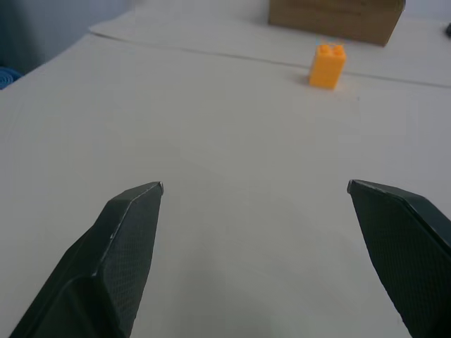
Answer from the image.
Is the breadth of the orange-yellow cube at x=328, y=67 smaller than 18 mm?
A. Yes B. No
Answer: B
